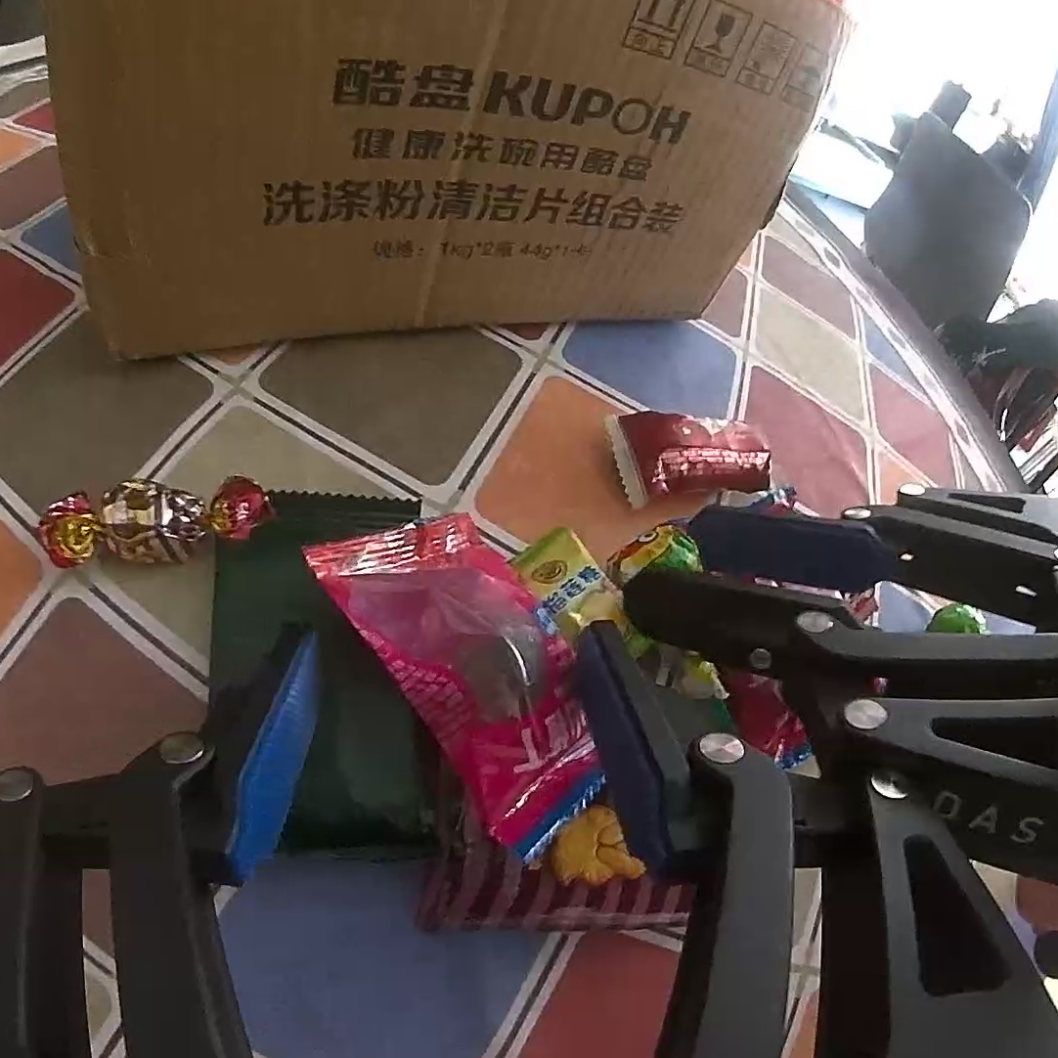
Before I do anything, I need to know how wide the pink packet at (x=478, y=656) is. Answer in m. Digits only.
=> 0.033
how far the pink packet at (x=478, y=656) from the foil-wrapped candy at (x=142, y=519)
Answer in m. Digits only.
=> 0.082
